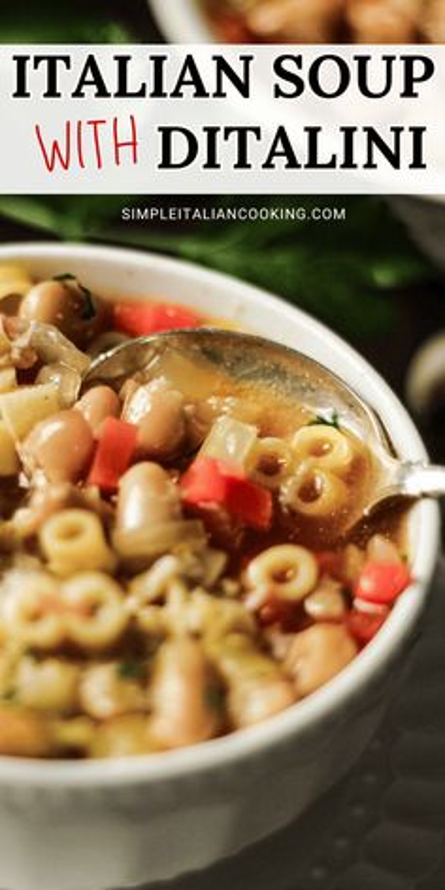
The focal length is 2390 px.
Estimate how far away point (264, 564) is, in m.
0.393
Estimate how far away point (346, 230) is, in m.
0.475
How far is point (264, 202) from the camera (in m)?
0.448
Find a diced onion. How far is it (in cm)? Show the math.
Location: (57, 347)
Edges: (31, 329), (87, 370)
Size in the image = √((87 - 31)² + (370 - 329)²) = 69 px
Physical size ≈ 1.2 cm
Depth = focal length × physical size / size in the image = 2390 × 1.2 / 69 = 41.6 cm
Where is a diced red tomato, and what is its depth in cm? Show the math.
Location: (227, 491)
Edges: (185, 472), (270, 513)
Size in the image = √((270 - 185)² + (513 - 472)²) = 94 px
Physical size ≈ 1.6 cm
Depth = focal length × physical size / size in the image = 2390 × 1.6 / 94 = 40.7 cm
